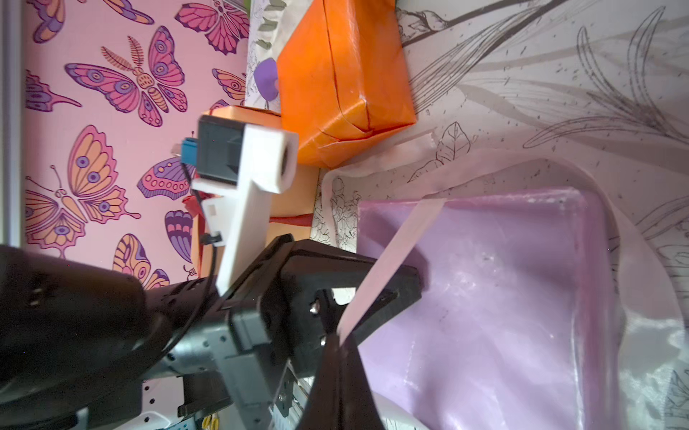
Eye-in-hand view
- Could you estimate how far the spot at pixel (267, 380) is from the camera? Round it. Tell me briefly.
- Estimated at 12 cm.
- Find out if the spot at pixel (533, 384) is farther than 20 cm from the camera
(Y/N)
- N
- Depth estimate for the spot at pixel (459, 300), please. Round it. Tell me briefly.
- 13 cm.
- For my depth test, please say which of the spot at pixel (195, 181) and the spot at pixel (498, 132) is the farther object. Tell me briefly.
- Probably the spot at pixel (498, 132).
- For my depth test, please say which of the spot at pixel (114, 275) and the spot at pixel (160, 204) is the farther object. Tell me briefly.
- The spot at pixel (160, 204), by depth.
